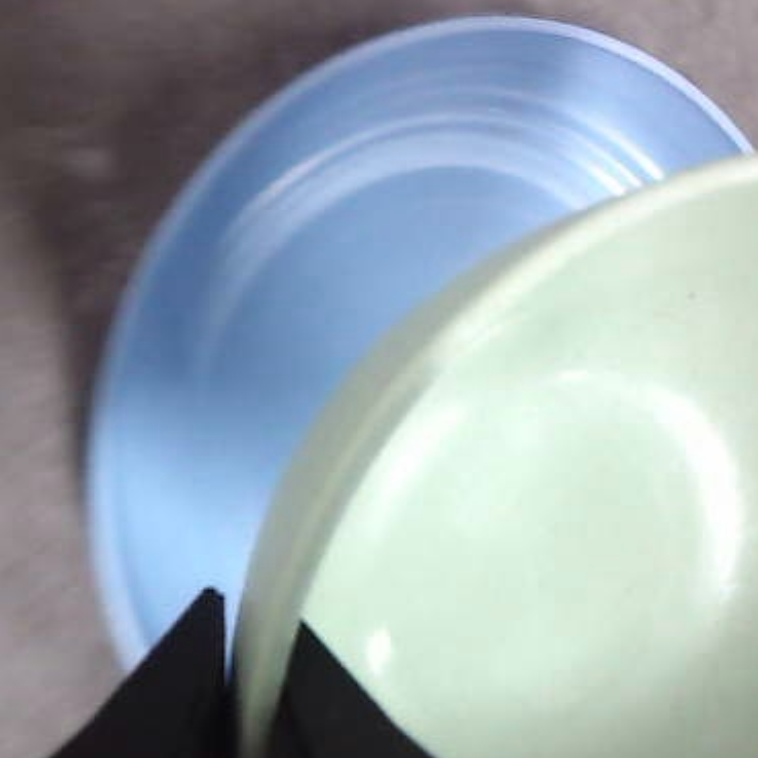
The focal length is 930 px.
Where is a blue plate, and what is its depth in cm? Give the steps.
Position in the image: (446, 138)
Opposite edges: (91, 503), (605, 36)
Size in the image = sqrt((605 - 91)^2 + (503 - 36)^2) = 694 px
Real size ≈ 16.4 cm
Distance = focal length * real size / size in the image = 930 * 16.4 / 694 = 22.0 cm
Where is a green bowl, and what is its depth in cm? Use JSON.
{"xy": [576, 522], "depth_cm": 16.3}
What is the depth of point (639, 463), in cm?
16.3
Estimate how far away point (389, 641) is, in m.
0.151
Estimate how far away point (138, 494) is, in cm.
21.0
